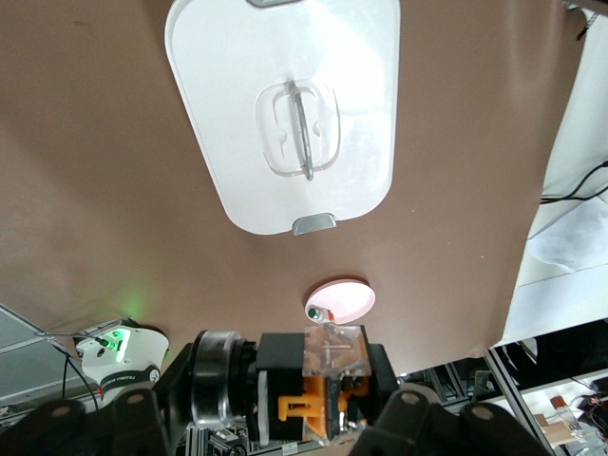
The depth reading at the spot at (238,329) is 100.5 centimeters.
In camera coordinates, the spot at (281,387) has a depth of 12.0 centimeters.
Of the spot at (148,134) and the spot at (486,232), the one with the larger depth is the spot at (486,232).
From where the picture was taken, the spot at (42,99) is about 51.2 centimeters away.
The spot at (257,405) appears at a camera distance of 12.1 centimeters.
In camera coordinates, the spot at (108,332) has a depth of 88.9 centimeters.
